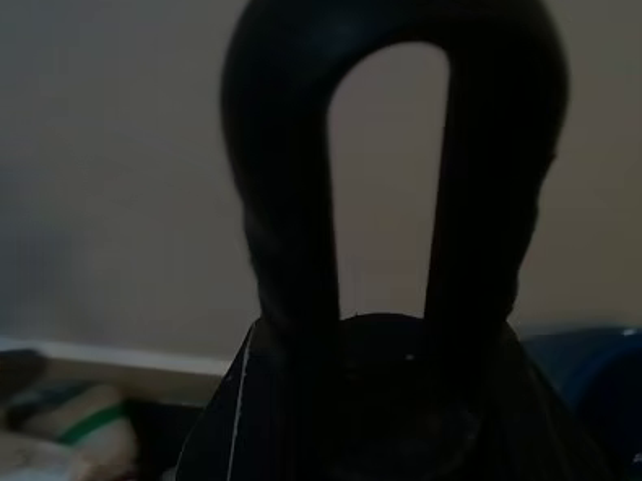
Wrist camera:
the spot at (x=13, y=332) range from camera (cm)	60
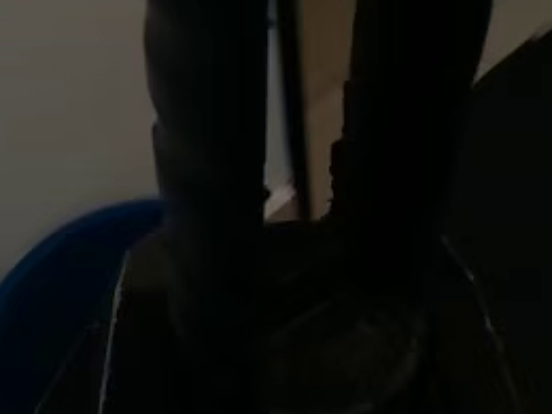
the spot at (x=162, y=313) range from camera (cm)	8
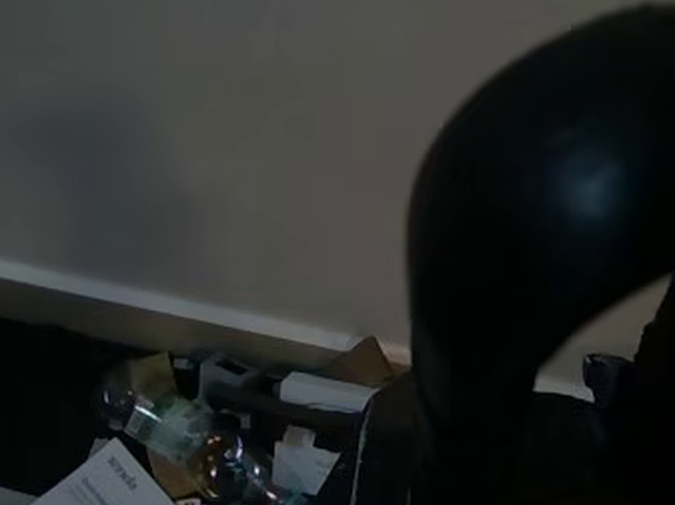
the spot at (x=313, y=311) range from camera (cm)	63
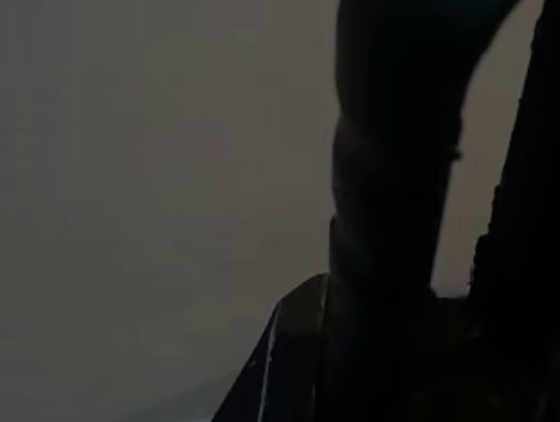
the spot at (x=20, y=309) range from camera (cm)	44
